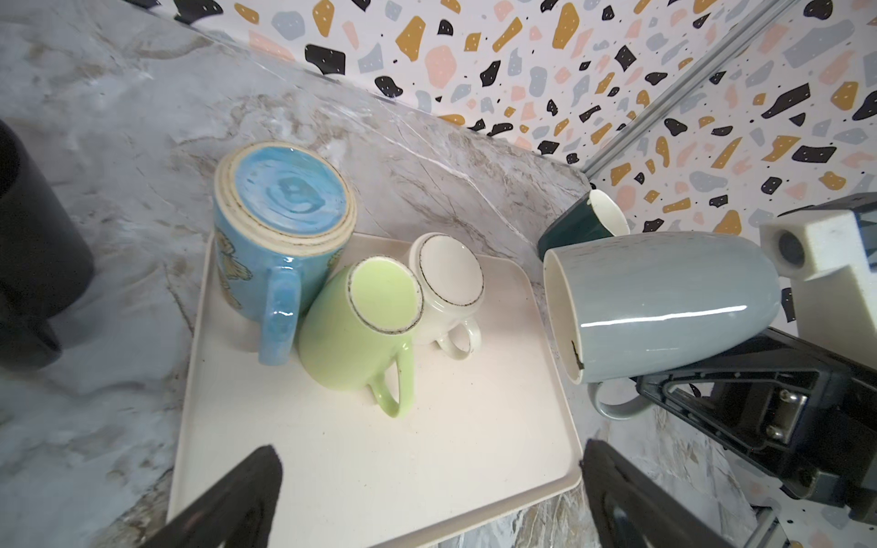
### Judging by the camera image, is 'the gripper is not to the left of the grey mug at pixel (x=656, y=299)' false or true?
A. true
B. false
B.

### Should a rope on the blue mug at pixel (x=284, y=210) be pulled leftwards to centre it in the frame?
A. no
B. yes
A.

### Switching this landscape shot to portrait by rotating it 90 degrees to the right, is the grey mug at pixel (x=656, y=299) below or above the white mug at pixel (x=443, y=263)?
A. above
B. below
B.

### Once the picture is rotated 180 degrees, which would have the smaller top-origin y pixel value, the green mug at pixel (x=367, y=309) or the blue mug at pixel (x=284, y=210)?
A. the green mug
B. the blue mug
A.

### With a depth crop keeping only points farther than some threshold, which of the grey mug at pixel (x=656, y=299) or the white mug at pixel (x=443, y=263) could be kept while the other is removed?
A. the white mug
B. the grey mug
A.

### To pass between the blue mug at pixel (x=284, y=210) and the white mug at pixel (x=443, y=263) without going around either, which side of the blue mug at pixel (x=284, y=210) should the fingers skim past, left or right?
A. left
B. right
B.

